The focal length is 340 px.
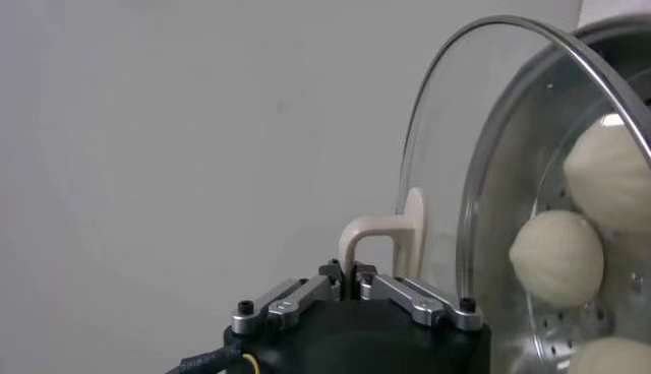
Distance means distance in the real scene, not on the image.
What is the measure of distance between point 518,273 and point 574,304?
43 mm

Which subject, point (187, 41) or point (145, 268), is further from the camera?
point (145, 268)

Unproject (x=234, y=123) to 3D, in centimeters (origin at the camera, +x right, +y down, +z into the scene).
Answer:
(-15.0, -11.3, 55.1)

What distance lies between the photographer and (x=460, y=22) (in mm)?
502

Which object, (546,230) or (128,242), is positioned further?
(128,242)

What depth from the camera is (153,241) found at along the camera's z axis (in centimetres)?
58.7

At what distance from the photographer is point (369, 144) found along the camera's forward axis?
0.54 metres

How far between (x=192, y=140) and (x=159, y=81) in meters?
0.11

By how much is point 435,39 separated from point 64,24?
60.6cm

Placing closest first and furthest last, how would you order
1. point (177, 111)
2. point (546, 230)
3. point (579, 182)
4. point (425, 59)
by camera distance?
point (579, 182) → point (546, 230) → point (425, 59) → point (177, 111)

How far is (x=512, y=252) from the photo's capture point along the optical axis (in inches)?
11.38

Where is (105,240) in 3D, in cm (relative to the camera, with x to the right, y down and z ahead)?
(-39.3, 8.5, 59.4)

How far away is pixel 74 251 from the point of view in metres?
0.60

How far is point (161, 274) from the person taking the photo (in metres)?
0.59

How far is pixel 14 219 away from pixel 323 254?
0.56 m

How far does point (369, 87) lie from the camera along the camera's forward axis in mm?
522

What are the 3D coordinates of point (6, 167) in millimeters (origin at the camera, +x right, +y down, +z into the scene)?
(-568, -45, 592)

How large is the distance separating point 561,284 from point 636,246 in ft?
0.17

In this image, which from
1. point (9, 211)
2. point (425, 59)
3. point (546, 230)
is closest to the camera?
point (546, 230)

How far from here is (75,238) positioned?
59.7 cm

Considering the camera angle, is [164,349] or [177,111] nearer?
[177,111]

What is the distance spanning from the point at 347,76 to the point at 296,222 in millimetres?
246

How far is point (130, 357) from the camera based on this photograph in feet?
2.01
